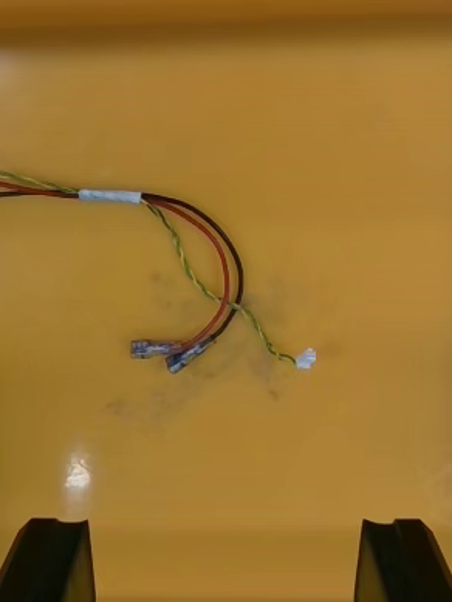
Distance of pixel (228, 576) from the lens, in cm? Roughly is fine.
30cm
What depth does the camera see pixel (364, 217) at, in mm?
235mm
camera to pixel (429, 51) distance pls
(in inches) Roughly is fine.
8in
